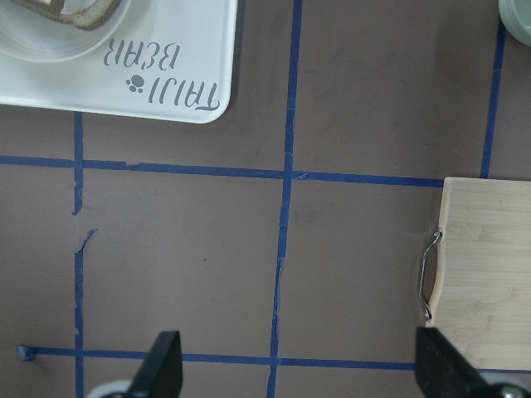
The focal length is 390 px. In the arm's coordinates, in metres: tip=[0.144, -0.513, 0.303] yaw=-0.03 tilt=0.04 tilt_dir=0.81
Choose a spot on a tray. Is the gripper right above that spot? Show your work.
Tray: pixel (163, 66)
Where the gripper would land: (271, 226)
Gap right in the picture ~ -0.119 m
Gap up in the picture ~ 0.187 m
Picture right, in the arm's axes = (cos(yaw), sin(yaw)) = (cos(-0.03), sin(-0.03)) = (1.000, -0.030)
Picture up, in the arm's axes = (-sin(yaw), cos(yaw)) = (0.030, 1.000)
Move = gap right * picture right + gap up * picture up = -0.119 * (1.000, -0.030) + 0.187 * (0.030, 1.000) = (-0.113, 0.191) m
Goal = tip + move = (0.144, -0.513) + (-0.113, 0.191) = (0.031, -0.322) m
Length of the move = sqrt((-0.113)**2 + 0.191**2) = 0.222 m
Lined up (within 0.02 m)? 0.222 >= 0.02, so no
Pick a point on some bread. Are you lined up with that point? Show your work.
Bread: pixel (89, 18)
Where the gripper would land: (271, 226)
Gap right in the picture ~ -0.192 m
Gap up in the picture ~ 0.235 m
Picture right, in the arm's axes = (cos(yaw), sin(yaw)) = (cos(-0.03), sin(-0.03)) = (1.000, -0.030)
Picture up, in the arm's axes = (-sin(yaw), cos(yaw)) = (0.030, 1.000)
Move = gap right * picture right + gap up * picture up = -0.192 * (1.000, -0.030) + 0.235 * (0.030, 1.000) = (-0.185, 0.241) m
Goal = tip + move = (0.144, -0.513) + (-0.185, 0.241) = (-0.041, -0.272) m
Length of the move = sqrt((-0.185)**2 + 0.241**2) = 0.304 m
Lined up (within 0.02 m)? 0.304 >= 0.02, so no
